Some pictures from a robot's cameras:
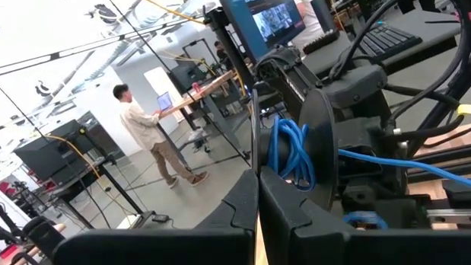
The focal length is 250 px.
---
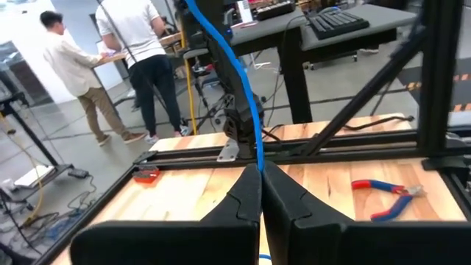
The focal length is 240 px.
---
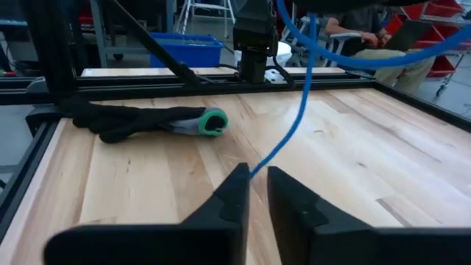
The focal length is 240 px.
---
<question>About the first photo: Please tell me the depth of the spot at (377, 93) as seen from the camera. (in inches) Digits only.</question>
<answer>10.3</answer>
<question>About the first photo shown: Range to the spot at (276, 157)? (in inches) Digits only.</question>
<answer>4.8</answer>
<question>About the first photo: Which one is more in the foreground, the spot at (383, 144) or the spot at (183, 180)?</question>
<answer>spot at (383, 144)</answer>
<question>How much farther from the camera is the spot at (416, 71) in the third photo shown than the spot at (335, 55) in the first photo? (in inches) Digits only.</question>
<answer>35.0</answer>
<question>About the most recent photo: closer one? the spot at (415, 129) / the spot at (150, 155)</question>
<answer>spot at (150, 155)</answer>
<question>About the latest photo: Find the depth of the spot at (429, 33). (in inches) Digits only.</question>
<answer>102.5</answer>
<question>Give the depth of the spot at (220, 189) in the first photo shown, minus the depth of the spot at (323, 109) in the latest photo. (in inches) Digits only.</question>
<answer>87.8</answer>
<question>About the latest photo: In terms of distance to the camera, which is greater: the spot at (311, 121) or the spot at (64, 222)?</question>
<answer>spot at (311, 121)</answer>
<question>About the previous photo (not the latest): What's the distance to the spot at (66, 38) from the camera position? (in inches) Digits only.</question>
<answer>100.3</answer>
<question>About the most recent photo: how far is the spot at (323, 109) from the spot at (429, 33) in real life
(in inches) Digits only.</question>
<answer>120.6</answer>
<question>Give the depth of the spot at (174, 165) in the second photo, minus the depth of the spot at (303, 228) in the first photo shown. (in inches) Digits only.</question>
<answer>23.6</answer>
